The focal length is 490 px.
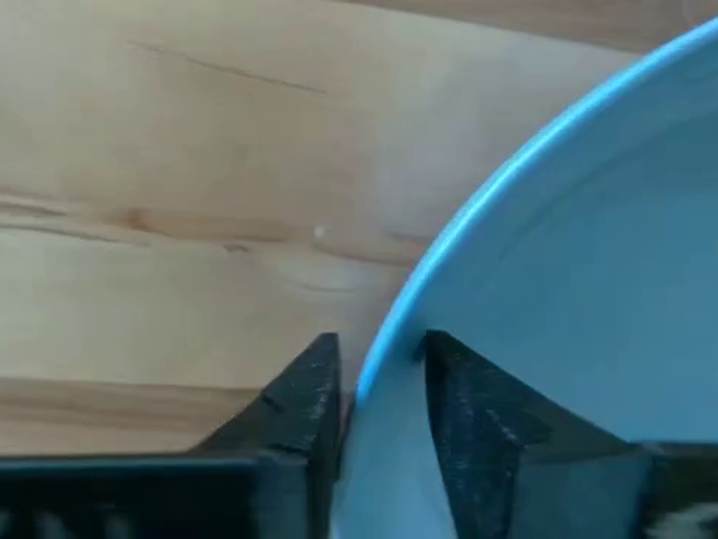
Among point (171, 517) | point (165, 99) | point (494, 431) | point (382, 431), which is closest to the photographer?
point (171, 517)

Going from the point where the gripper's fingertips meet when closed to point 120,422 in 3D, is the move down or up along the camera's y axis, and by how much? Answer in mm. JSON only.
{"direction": "down", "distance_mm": 20}

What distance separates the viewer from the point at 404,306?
0.334 ft

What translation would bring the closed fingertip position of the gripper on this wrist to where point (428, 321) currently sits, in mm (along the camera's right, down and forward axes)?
(9, -7, -2)

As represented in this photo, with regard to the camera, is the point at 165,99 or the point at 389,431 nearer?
the point at 165,99

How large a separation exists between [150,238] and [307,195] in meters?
0.036

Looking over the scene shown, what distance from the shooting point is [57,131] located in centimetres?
9.3

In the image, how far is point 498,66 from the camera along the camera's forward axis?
0.333 feet

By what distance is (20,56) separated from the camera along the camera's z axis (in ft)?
0.285

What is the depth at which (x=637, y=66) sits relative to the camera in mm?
97

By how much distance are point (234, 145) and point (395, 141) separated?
34mm

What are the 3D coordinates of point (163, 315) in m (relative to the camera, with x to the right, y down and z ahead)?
(-0.046, 0.011, 0.111)

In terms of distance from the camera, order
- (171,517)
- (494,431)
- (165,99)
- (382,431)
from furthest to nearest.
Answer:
(382,431) → (165,99) → (494,431) → (171,517)

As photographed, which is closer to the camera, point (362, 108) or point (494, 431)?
point (494, 431)

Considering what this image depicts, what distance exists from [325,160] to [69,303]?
6.6 centimetres

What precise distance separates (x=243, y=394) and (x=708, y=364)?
12.4 cm

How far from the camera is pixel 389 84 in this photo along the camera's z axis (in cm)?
10.0

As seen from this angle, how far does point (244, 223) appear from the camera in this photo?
0.106 meters

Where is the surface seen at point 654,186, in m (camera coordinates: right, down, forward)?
(0.065, -0.018, 0.110)

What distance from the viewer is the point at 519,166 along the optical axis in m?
0.097

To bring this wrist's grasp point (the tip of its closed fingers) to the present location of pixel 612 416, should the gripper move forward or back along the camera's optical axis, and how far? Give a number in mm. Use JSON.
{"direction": "forward", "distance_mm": 24}

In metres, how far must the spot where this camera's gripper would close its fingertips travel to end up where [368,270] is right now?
0.020

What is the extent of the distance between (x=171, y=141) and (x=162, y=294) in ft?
0.114

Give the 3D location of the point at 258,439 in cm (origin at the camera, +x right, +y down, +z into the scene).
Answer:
(-1.3, 2.1, 6.0)

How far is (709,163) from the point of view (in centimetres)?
11.1

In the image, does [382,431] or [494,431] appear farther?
[382,431]

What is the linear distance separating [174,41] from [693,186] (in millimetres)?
115
